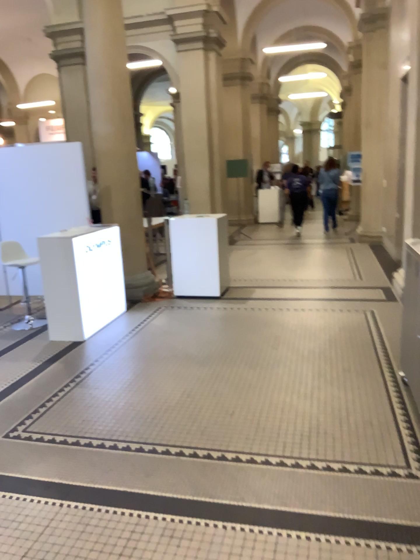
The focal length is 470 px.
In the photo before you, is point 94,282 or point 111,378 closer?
point 111,378

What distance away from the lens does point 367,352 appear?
3896 millimetres

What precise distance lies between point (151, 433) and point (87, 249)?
2320mm

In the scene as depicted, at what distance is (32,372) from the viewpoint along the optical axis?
386cm

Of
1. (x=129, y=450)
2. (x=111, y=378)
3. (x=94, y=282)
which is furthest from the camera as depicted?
(x=94, y=282)

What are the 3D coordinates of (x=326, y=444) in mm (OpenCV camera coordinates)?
(641, 923, 2627)

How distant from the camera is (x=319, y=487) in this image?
89.4 inches

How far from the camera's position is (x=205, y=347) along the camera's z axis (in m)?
4.21

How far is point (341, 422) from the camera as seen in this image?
285 cm

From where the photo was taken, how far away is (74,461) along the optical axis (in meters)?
2.58

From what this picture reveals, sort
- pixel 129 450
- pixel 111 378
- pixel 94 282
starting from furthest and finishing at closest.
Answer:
pixel 94 282
pixel 111 378
pixel 129 450

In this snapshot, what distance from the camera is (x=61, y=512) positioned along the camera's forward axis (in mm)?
2209

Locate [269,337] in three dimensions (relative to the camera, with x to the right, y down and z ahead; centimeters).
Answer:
(54, 54, 438)

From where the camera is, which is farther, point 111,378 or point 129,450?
point 111,378

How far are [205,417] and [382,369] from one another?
4.76 feet

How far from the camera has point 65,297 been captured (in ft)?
14.6

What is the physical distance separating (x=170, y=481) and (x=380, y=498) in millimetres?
1005

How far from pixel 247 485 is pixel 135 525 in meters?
0.56

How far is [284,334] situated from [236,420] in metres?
1.61

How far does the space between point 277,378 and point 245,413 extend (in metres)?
0.58

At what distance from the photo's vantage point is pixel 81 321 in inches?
177

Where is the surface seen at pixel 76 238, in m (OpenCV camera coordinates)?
(-1.26, -0.37, 4.43)
